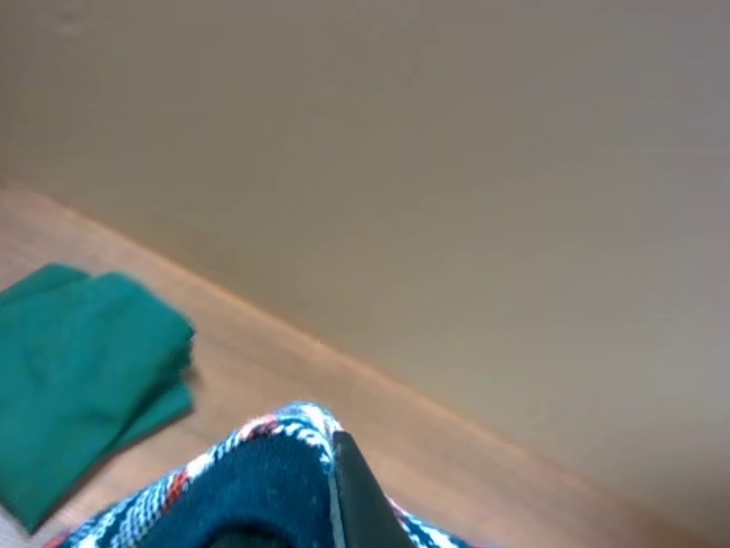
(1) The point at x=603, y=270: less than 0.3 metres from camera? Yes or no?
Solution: no
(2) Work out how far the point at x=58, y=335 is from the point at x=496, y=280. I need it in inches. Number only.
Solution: 20.2
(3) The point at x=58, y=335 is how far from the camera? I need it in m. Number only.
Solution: 0.495
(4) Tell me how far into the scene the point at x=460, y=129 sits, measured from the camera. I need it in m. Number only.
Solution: 0.562
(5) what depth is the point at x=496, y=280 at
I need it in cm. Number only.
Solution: 66.8
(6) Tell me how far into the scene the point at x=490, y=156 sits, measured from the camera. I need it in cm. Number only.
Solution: 57.5
